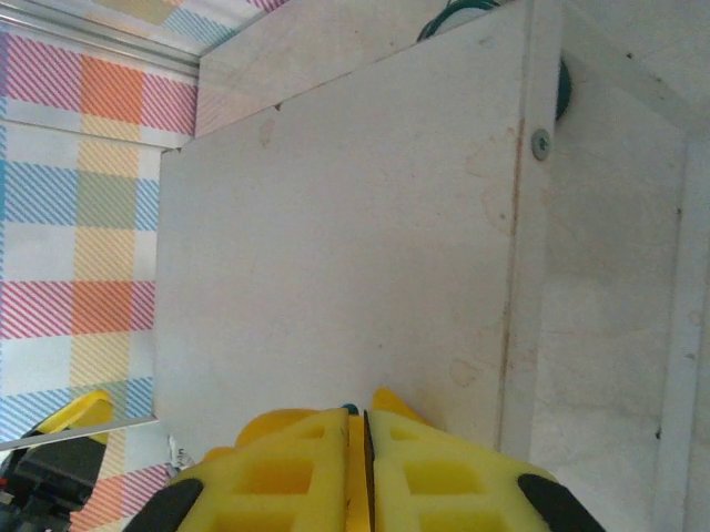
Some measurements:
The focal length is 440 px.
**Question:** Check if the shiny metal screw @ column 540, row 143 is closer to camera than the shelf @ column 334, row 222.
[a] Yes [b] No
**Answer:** a

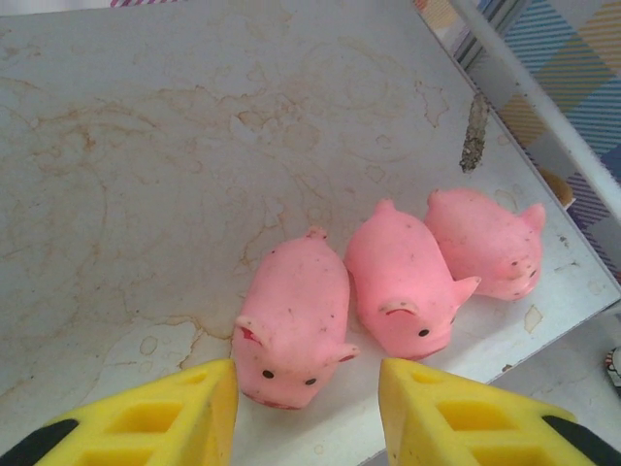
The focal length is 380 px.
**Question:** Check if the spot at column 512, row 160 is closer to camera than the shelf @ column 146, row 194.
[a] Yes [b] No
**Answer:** b

